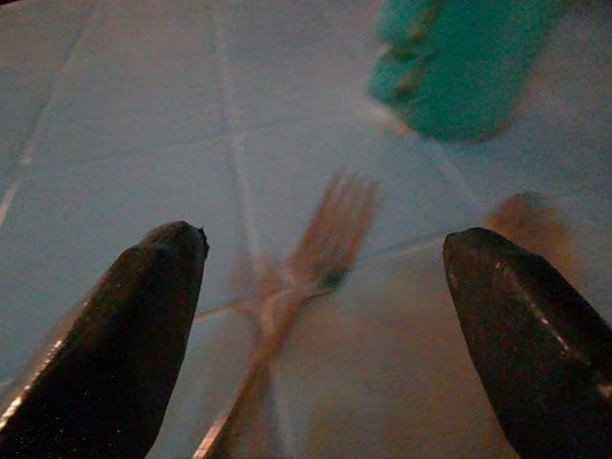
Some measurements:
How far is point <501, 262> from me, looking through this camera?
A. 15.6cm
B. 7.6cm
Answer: B. 7.6cm
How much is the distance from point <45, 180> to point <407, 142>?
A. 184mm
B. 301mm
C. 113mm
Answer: A. 184mm
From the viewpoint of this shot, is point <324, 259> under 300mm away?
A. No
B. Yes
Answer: B. Yes
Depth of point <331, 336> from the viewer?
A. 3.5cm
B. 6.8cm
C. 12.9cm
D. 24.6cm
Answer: C. 12.9cm
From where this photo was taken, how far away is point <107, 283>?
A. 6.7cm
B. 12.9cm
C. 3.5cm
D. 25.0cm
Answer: A. 6.7cm
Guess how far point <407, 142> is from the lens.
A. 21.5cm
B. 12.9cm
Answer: A. 21.5cm
